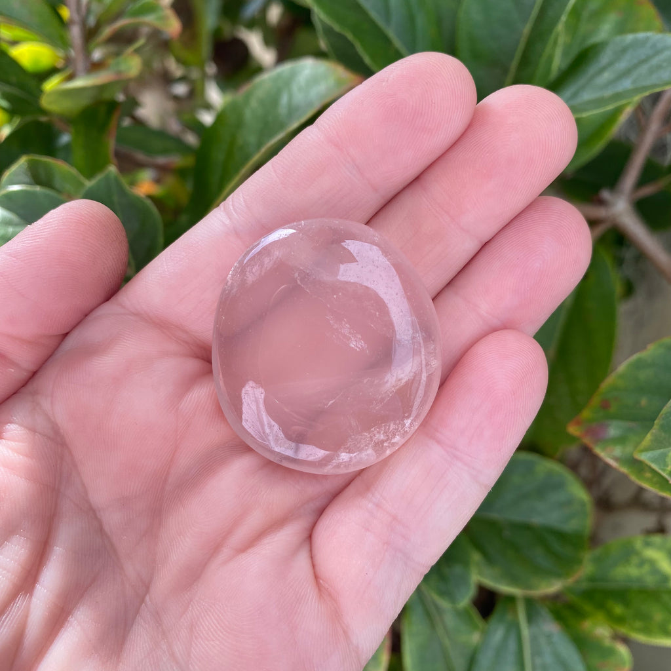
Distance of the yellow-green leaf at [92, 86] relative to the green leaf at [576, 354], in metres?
0.131 metres
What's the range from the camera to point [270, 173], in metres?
0.199 metres
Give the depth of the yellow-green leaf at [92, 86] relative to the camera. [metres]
0.201 metres
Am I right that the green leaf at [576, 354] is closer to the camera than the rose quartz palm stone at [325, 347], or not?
no
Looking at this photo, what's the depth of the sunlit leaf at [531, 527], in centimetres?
22.8 centimetres
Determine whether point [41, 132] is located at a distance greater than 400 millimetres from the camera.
no
